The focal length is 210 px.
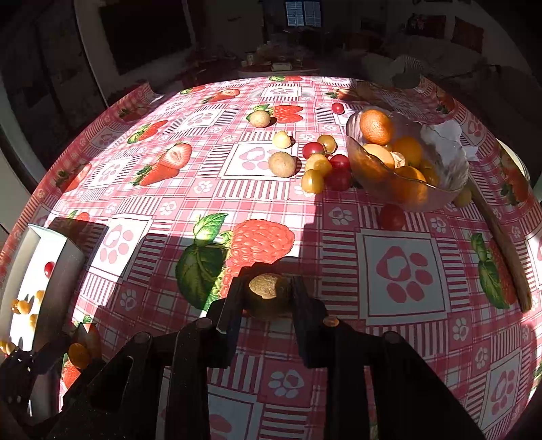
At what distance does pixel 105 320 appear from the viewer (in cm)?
12.1

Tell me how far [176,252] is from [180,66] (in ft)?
11.202

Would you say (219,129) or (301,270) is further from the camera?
(219,129)

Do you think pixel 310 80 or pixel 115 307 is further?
pixel 310 80

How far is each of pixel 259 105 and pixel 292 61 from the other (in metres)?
1.506

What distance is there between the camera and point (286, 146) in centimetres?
20.9

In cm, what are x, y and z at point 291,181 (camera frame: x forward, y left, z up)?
(18.3, -2.3, 4.5)

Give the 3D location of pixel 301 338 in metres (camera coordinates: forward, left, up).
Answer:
(0.072, -0.014, -0.041)

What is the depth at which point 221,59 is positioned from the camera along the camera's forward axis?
2.584 meters

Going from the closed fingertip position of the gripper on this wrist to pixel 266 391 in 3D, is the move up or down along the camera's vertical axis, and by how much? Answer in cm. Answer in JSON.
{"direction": "down", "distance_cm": 5.3}

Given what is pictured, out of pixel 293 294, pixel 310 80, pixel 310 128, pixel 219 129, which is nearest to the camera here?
pixel 293 294

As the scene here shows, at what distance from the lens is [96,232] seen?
180 mm

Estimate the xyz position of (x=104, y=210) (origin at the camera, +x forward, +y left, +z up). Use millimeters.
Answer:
(199, 197, 26)

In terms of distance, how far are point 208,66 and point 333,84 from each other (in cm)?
316.1

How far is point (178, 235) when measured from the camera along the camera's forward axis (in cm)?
16.2

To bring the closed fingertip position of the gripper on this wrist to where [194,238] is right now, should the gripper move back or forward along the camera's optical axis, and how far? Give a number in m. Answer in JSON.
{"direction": "forward", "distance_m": 0.029}

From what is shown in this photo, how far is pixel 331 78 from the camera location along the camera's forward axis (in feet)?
1.259

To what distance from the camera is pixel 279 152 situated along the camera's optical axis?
175 millimetres

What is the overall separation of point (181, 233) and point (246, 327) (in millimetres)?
93

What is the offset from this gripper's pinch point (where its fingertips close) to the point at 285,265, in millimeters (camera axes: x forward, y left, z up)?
(8, -12, 14)

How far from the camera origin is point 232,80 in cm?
43.3

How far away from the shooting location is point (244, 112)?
0.963 ft

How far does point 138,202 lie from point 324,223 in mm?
187

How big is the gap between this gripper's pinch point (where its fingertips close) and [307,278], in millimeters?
26

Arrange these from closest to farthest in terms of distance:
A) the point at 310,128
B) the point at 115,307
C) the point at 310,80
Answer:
the point at 115,307, the point at 310,128, the point at 310,80

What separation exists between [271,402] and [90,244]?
228mm

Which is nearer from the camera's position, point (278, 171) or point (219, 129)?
point (278, 171)
